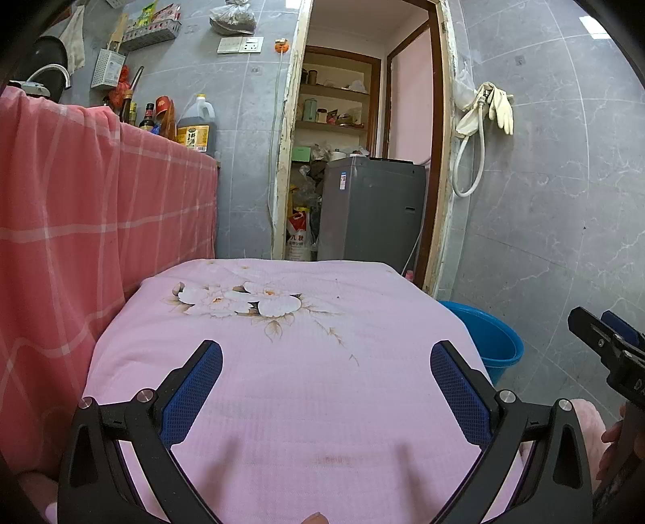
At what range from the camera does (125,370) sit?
0.153m

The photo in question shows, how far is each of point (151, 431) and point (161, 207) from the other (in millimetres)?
428

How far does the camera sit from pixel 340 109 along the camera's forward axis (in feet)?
6.339

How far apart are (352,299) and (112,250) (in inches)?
13.01

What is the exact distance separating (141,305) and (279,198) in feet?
2.226

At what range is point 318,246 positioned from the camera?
1769mm

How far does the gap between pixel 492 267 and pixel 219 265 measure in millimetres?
989

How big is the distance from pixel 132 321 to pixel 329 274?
31.9 cm

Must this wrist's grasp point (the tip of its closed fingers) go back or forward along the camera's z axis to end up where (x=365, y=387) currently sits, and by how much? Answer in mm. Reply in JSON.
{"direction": "forward", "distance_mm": 52}

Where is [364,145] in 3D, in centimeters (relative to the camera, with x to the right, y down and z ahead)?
(36.9, -115.4, 203.7)

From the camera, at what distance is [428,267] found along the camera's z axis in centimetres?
111.1

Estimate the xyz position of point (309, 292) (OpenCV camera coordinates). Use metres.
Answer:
(-0.021, 0.030, 0.351)

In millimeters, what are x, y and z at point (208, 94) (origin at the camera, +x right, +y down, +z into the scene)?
(-417, -638, 650)

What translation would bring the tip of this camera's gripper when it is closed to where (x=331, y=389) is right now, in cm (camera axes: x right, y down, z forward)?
(0.6, 5.7, 4.7)

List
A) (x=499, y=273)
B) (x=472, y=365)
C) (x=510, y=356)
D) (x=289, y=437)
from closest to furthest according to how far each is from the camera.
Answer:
(x=289, y=437)
(x=472, y=365)
(x=510, y=356)
(x=499, y=273)

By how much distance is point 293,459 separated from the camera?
0.118 m

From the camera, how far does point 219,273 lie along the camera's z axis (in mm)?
381

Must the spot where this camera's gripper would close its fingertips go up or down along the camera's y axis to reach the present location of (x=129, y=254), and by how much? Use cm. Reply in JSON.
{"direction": "up", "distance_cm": 6.1}

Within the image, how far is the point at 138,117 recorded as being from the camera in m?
0.579

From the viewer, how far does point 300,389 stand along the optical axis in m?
0.174

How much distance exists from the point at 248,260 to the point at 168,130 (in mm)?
525

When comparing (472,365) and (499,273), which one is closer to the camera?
(472,365)

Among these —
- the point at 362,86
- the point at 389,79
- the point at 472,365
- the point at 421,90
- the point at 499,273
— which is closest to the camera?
the point at 472,365

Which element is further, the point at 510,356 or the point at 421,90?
the point at 421,90

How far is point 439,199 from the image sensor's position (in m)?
1.009

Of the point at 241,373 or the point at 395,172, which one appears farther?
the point at 395,172

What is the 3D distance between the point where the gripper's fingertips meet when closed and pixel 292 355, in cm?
9.5
